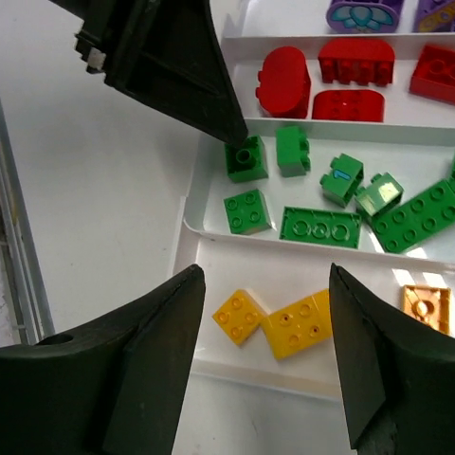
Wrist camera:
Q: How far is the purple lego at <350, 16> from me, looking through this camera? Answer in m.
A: 0.315
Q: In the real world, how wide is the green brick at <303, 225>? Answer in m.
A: 0.027
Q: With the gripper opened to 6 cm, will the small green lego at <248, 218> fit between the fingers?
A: yes
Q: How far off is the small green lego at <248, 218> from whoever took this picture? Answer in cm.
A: 30.4
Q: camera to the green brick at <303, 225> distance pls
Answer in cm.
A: 30.9
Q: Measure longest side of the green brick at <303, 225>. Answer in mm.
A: 64
